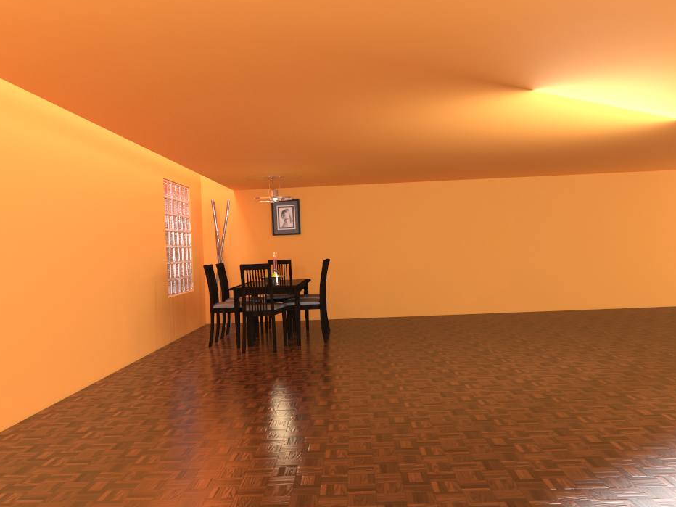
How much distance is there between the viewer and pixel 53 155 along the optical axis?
4163 millimetres

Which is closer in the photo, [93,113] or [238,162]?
[93,113]

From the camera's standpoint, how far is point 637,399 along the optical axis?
362 cm

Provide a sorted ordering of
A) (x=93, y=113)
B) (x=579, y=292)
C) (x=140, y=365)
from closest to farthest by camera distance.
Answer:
1. (x=93, y=113)
2. (x=140, y=365)
3. (x=579, y=292)

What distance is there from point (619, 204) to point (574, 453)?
6.19 m

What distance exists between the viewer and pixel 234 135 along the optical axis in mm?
4421

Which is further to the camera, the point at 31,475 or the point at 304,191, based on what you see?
the point at 304,191

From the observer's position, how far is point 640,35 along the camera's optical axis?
260 cm

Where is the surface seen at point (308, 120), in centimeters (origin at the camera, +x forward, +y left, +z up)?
(399, 18, 83)

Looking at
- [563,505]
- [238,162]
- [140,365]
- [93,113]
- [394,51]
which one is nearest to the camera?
[563,505]

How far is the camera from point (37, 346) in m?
3.86

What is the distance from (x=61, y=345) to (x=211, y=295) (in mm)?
2184

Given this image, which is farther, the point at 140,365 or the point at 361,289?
the point at 361,289

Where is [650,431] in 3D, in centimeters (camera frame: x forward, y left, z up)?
(302, -145, -82)

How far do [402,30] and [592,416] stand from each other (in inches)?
85.1

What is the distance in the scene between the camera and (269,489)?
246cm

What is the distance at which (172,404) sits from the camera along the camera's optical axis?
392 centimetres

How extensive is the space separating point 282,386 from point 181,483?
1755mm

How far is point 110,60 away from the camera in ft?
8.53

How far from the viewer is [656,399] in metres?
3.60

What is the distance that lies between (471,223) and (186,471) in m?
6.14

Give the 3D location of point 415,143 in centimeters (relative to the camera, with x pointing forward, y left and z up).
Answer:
(514, -62, 87)

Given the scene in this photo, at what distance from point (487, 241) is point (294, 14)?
21.0 ft
